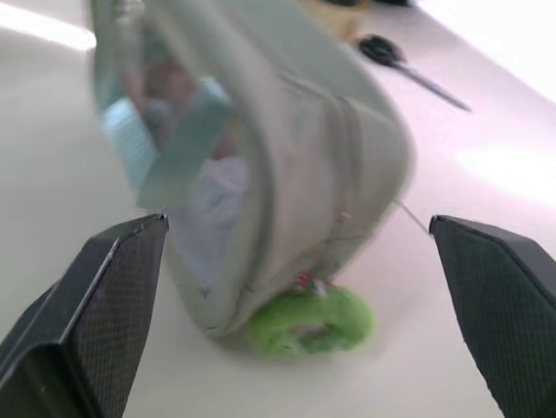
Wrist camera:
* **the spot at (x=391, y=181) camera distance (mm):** 187
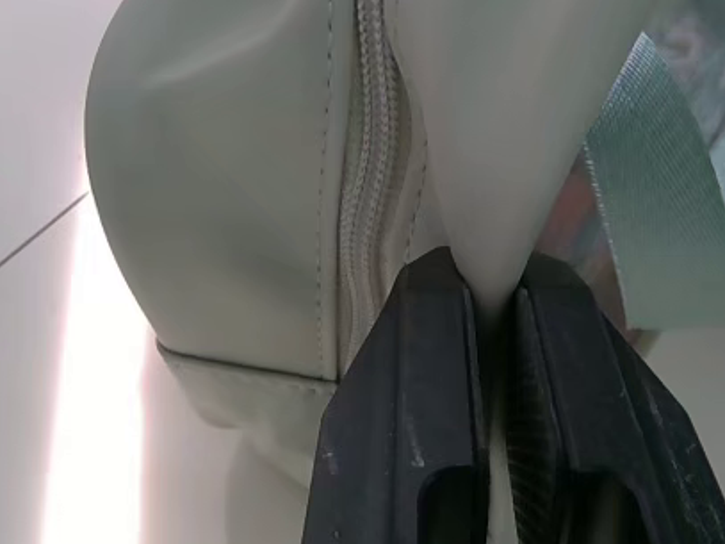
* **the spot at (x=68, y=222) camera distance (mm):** 272
